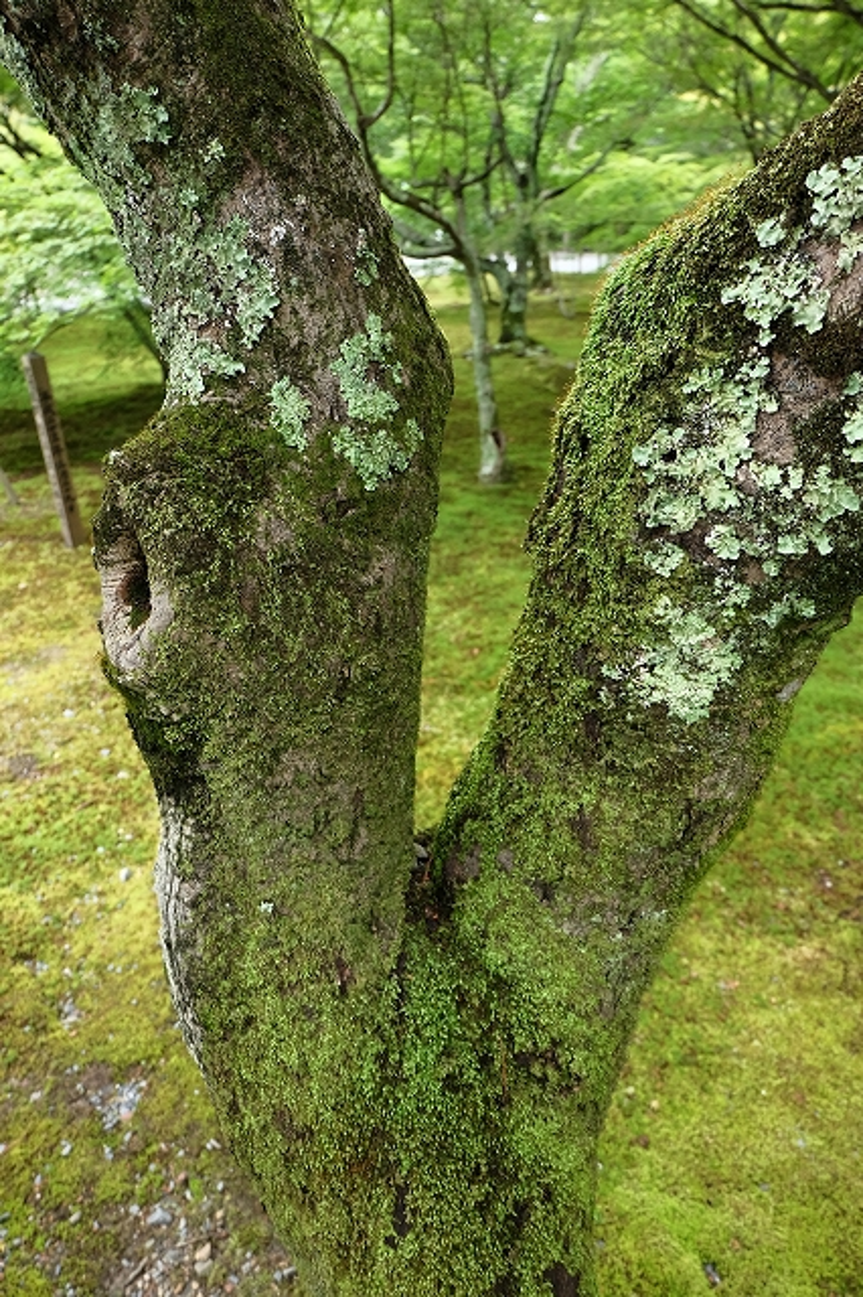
Weighing pixel (x=45, y=987) against the wooden stake for camera distance, the nearer is pixel (x=45, y=987).
The estimated depth of pixel (x=189, y=590) from the camera is 3.8ft.
The estimated depth of the slender tree trunk located at (x=483, y=377) from the camera is 13.5ft.
